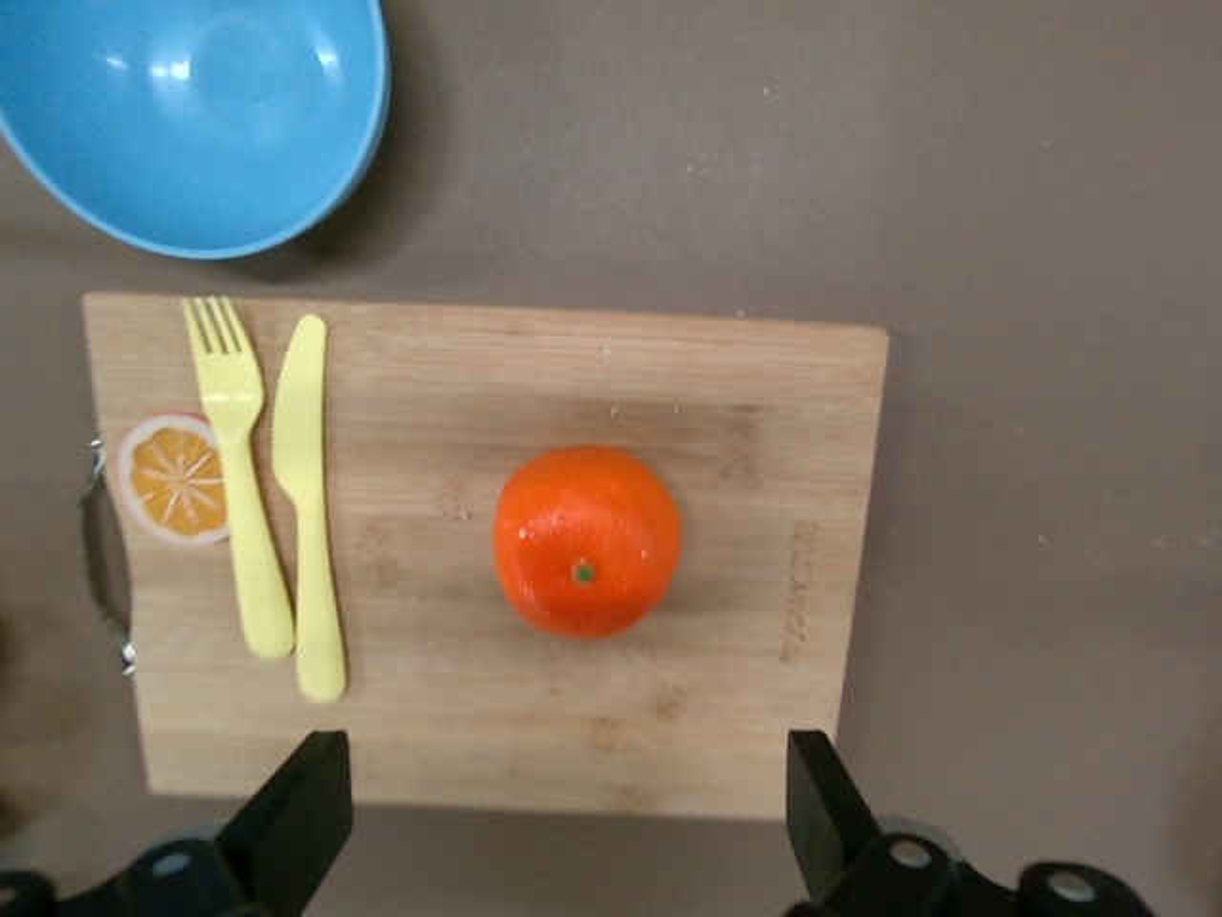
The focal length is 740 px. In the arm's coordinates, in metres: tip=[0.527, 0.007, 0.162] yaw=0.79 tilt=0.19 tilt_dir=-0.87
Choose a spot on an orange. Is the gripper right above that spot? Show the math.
Orange: pixel (587, 533)
Spot straight below the gripper: (593, 555)
Offset right in the picture ≈ -0.001 m
Offset up in the picture ≈ 0.008 m
Picture right, in the arm's axes = (cos(yaw), sin(yaw)) = (cos(0.79), sin(0.79)) = (0.704, 0.710)
Picture up, in the arm's axes = (-sin(yaw), cos(yaw)) = (-0.710, 0.704)
Move = offset right × picture right + offset up × picture up = -0.001 × (0.704, 0.710) + 0.008 × (-0.710, 0.704) = (-0.006, 0.005) m
Target = tip + move = (0.527, 0.007) + (-0.006, 0.005) = (0.521, 0.012) m
Distance to move = √((-0.006)² + 0.005²) = 0.008 m
Lined up (within 0.02 m)? 0.008 < 0.02, so yes
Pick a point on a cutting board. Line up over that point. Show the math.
Cutting board: pixel (468, 707)
Spot straight below the gripper: (593, 555)
Offset right in the picture ≈ -0.063 m
Offset up in the picture ≈ -0.097 m
Picture right, in the arm's axes = (cos(yaw), sin(yaw)) = (cos(0.79), sin(0.79)) = (0.704, 0.710)
Picture up, in the arm's axes = (-sin(yaw), cos(yaw)) = (-0.710, 0.704)
Move = offset right × picture right + offset up × picture up = -0.063 × (0.704, 0.710) + (-0.097) × (-0.710, 0.704) = (0.025, -0.113) m
Target = tip + move = (0.527, 0.007) + (0.025, -0.113) = (0.552, -0.106) m
Distance to move = √(0.025² + (-0.113)²) = 0.116 m
Lined up already (within 0.02 m)? 0.116 ≥ 0.02, so no
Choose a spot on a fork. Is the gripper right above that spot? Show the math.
Fork: pixel (226, 363)
Spot straight below the gripper: (593, 555)
Offset right in the picture ≈ -0.150 m
Offset up in the picture ≈ 0.066 m
Picture right, in the arm's axes = (cos(yaw), sin(yaw)) = (cos(0.79), sin(0.79)) = (0.704, 0.710)
Picture up, in the arm's axes = (-sin(yaw), cos(yaw)) = (-0.710, 0.704)
Move = offset right × picture right + offset up × picture up = -0.150 × (0.704, 0.710) + 0.066 × (-0.710, 0.704) = (-0.152, -0.060) m
Target = tip + move = (0.527, 0.007) + (-0.152, -0.060) = (0.375, -0.053) m
Distance to move = √((-0.152)² + (-0.060)²) = 0.163 m
Lined up (within 0.02 m)? 0.163 ≥ 0.02, so no
